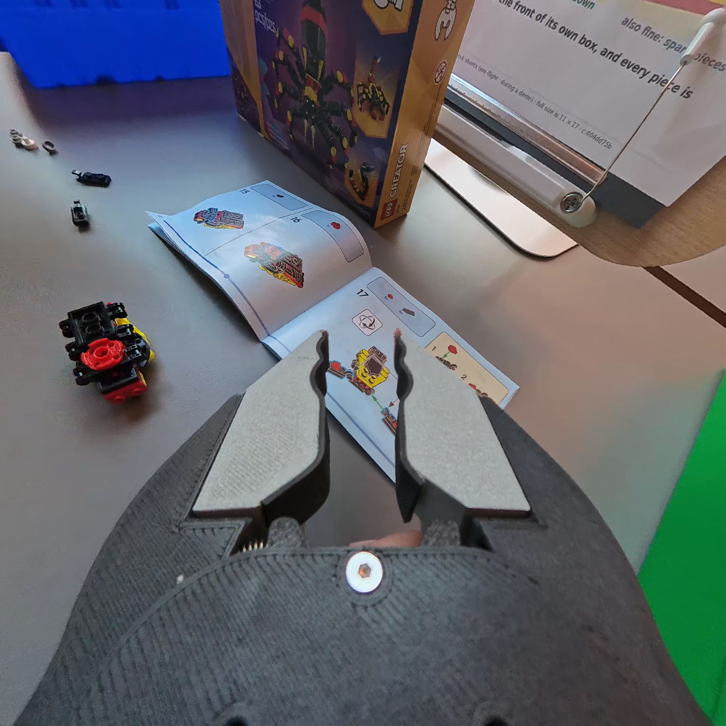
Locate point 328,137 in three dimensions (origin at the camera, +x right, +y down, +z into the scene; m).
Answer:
(-0.026, -0.171, 0.230)

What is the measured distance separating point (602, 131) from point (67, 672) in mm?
293

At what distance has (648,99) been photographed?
169 mm

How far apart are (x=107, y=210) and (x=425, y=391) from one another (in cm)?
26.4

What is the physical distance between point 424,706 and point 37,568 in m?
0.168

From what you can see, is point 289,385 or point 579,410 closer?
point 289,385

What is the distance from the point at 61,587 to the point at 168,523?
0.383 ft

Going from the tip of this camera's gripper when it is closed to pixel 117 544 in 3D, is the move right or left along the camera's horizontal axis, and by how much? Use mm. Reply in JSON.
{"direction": "left", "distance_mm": 45}

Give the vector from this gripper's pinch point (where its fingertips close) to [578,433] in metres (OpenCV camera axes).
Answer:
(0.136, 0.058, 0.039)

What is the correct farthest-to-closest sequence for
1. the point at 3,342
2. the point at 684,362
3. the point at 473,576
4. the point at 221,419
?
the point at 684,362 > the point at 3,342 > the point at 221,419 > the point at 473,576

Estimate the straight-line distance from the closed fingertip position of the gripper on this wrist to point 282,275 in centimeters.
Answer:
7.5

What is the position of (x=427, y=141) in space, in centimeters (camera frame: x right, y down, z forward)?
(4.6, -15.8, 21.8)

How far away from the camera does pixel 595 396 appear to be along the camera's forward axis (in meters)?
0.208

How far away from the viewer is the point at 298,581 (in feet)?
0.159

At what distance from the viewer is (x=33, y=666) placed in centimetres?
11.0

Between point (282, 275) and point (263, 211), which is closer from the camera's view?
point (282, 275)

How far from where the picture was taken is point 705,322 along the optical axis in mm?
263

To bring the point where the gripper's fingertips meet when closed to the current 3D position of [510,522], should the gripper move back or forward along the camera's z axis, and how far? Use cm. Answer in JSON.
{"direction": "back", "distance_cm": 9.1}

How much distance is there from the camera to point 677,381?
225 millimetres

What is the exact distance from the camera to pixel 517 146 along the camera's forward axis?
0.670 feet

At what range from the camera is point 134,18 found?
264 millimetres

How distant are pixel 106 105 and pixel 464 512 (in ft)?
1.390

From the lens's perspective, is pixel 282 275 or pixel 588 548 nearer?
pixel 588 548

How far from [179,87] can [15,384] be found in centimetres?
33.0

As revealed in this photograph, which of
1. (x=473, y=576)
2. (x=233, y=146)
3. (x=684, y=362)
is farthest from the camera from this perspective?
(x=233, y=146)

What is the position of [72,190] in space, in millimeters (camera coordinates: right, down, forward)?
(-211, -126, 222)

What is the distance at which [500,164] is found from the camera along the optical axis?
20.0 centimetres
